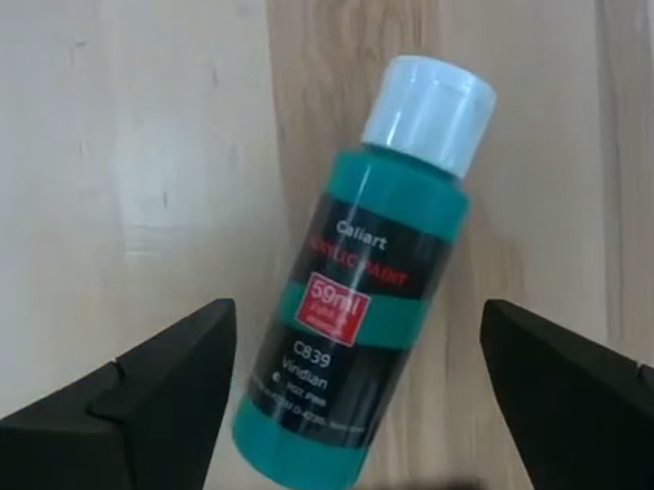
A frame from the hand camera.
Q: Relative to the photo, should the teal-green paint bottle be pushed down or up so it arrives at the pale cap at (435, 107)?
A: up
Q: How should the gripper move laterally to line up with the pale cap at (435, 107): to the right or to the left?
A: right
